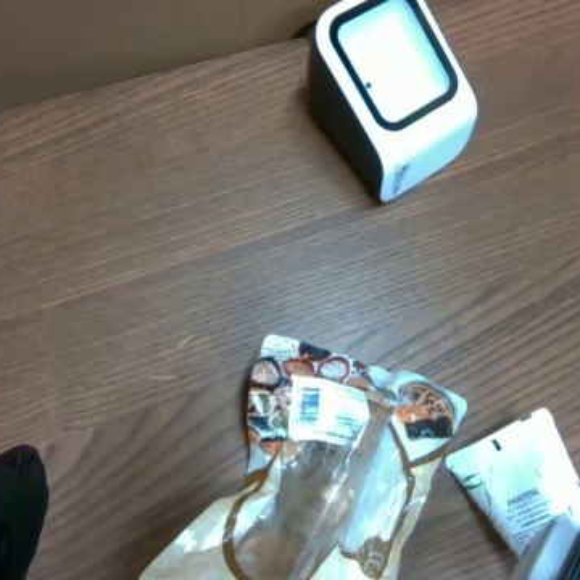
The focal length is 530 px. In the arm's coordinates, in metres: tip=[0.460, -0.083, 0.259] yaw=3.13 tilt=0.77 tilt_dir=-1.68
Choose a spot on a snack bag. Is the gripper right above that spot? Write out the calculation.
Snack bag: at (353, 424)
Where the gripper would land: (273, 464)
Offset right in the picture: about 0.047 m
Offset up in the picture: about 0.024 m
Picture right, in the arm's axes = (cos(yaw), sin(yaw)) = (cos(3.13), sin(3.13)) = (-1.000, 0.012)
Picture up, in the arm's axes = (-sin(yaw), cos(yaw)) = (-0.012, -1.000)
Move = offset right * picture right + offset up * picture up = 0.047 * (-1.000, 0.012) + 0.024 * (-0.012, -1.000) = (-0.047, -0.023) m
Target = tip + move = (0.460, -0.083) + (-0.047, -0.023) = (0.413, -0.106) m
Distance to move = sqrt((-0.047)^2 + (-0.023)^2) = 0.052 m
Lined up (within 0.02 m)? 0.052 >= 0.02, so no
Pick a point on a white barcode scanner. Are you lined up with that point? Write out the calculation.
White barcode scanner: at (393, 102)
Where the gripper would land: (273, 464)
Offset right in the picture: about 0.070 m
Offset up in the picture: about 0.232 m
Picture right, in the arm's axes = (cos(yaw), sin(yaw)) = (cos(3.13), sin(3.13)) = (-1.000, 0.012)
Picture up, in the arm's axes = (-sin(yaw), cos(yaw)) = (-0.012, -1.000)
Move = offset right * picture right + offset up * picture up = 0.070 * (-1.000, 0.012) + 0.232 * (-0.012, -1.000) = (-0.073, -0.231) m
Target = tip + move = (0.460, -0.083) + (-0.073, -0.231) = (0.387, -0.314) m
Distance to move = sqrt((-0.073)^2 + (-0.231)^2) = 0.242 m
Lined up (within 0.02 m)? 0.242 >= 0.02, so no
